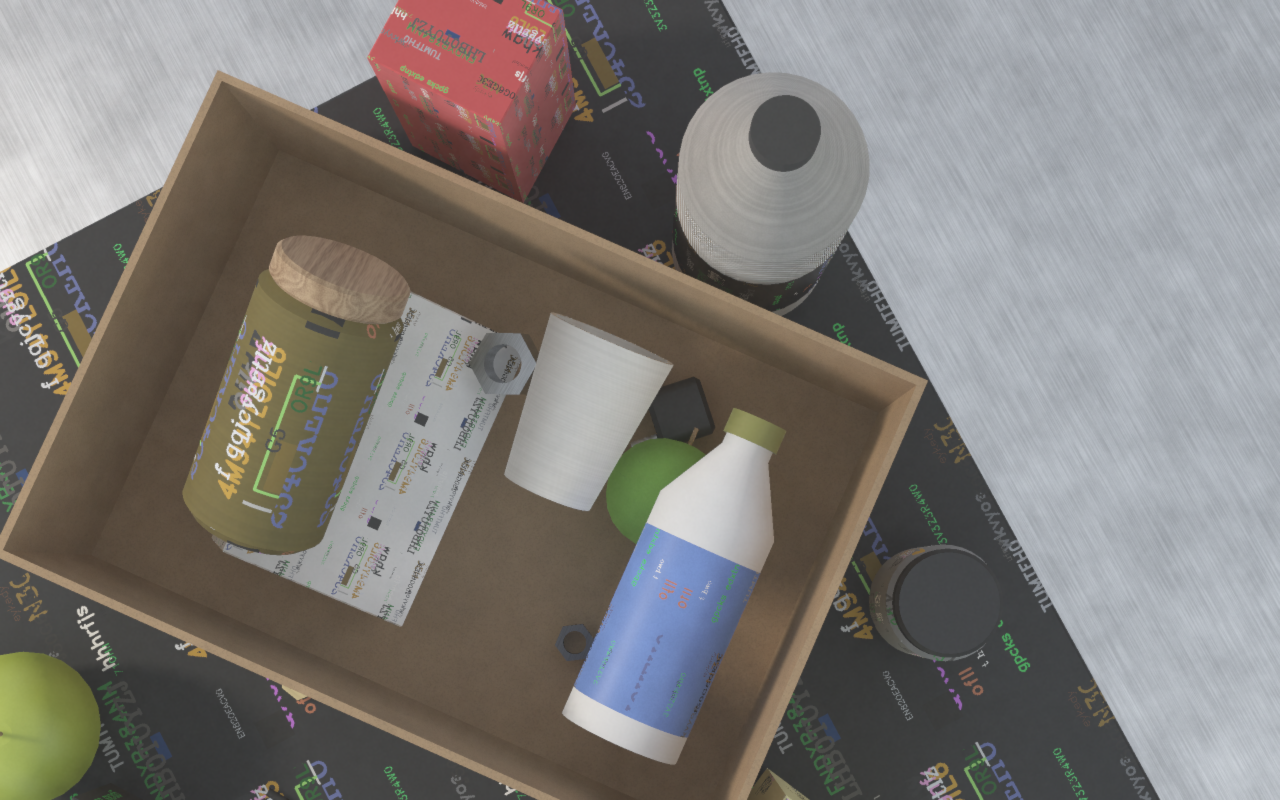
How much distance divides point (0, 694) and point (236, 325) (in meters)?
0.240

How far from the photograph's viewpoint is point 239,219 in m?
1.198

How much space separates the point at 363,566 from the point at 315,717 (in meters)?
0.117

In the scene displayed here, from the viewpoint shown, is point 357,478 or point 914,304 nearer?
point 357,478

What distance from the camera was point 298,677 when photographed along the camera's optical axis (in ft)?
3.436

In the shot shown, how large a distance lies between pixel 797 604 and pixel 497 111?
1.108ft

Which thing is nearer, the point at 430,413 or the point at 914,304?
the point at 430,413

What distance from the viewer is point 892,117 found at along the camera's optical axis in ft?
6.756

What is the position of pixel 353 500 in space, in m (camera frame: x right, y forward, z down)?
(-0.151, 1.123, 0.053)

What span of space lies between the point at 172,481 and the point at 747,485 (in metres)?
0.337

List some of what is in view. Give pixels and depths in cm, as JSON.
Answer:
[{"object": "nut", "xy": [488, 355], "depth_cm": 112.5}]

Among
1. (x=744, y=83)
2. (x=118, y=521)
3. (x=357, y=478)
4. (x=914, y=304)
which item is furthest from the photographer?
(x=914, y=304)

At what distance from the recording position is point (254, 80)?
2.063 metres

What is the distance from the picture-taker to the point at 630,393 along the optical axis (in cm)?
108.6

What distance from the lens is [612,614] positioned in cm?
109.2

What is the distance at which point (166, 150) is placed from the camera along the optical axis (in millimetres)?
2057

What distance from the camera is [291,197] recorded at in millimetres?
1215

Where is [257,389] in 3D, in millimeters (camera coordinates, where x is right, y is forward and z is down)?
(-182, 1018, -5)
